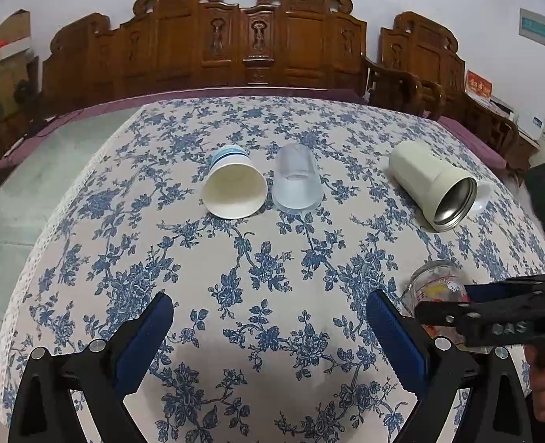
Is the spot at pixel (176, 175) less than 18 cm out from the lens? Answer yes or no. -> no
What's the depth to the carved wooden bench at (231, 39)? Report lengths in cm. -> approximately 101.5 cm
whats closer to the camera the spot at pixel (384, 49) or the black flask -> I can't tell, because I don't see any black flask.
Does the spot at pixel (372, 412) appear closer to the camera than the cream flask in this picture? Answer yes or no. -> yes
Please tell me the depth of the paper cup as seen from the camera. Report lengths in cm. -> approximately 26.2 cm
